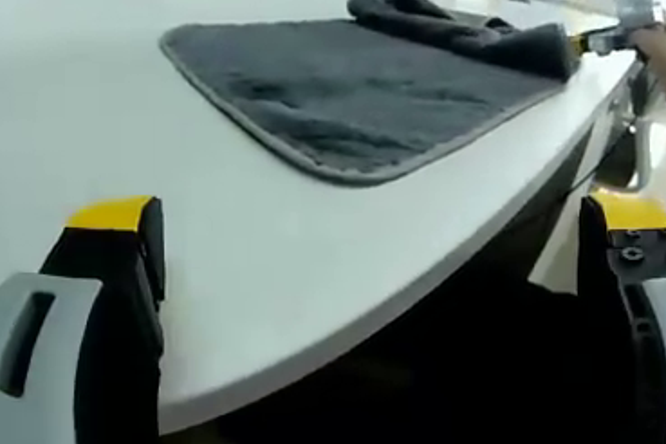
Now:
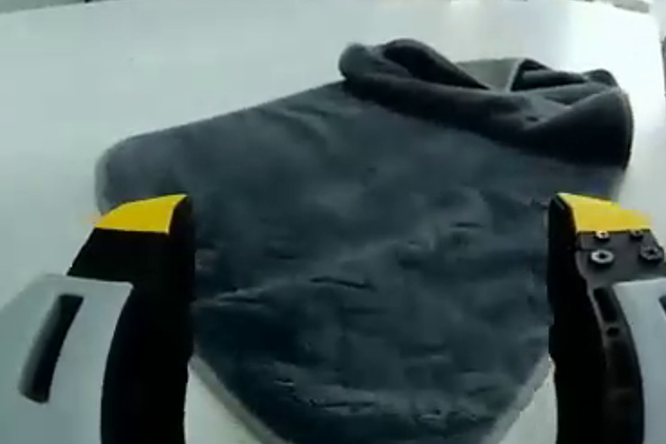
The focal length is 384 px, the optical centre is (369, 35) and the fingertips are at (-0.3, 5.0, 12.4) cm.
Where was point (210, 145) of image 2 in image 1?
[246, 33]
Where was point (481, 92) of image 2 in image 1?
[448, 22]
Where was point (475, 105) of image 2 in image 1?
[443, 30]
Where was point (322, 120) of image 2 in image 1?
[329, 32]
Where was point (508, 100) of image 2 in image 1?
[470, 29]
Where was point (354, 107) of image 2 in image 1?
[355, 28]
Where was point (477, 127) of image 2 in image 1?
[446, 46]
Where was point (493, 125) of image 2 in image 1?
[457, 44]
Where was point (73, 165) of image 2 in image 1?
[140, 36]
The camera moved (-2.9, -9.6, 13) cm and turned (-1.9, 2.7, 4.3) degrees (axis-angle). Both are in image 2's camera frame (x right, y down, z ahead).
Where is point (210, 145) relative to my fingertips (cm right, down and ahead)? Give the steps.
Same point in image 1: (246, 33)
Lens distortion: too large to triangulate
Depth by eye: about 28.6 cm
Right of the camera: about -13.1 cm
Down from the camera: about 9.0 cm
Offset = (right, down, depth) - fingertips = (-13.1, 9.0, 28.6) - (-0.3, 5.0, 12.4) = (-12.8, 4.0, 16.2) cm
Between the fingers? no
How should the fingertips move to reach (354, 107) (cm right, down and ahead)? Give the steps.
Same point in image 1: (355, 28)
Lens distortion: small
Without the rotation = (355, 28) rotated by (1.9, -2.7, -4.3) degrees = (336, 17)
Disparity in y = 17 - 107 = -90 px
Pixels from centre = 17 - 35 = -18 px
Depth = (focal length * move down - pixels from centre * move ahead) / disparity = (384 * (-9.6) - (-18) * 13) / (-90) = (-3686.4 - (-234)) / (-90) = -3452.4 / (-90) = 38.4 cm
Right of the camera = (x - centre x) * depth / focal length = (354 - 369) * 38.4 / 384 = -1.5 cm
Down from the camera = (y - centre y) * depth / focal length = (107 - 35) * 38.4 / 384 = 7.2 cm
Offset = (right, down, depth) - fingertips = (-1.5, 7.2, 38.4) - (-0.3, 5.0, 12.4) = (-1.2, 2.2, 26.0) cm
Between the fingers? no
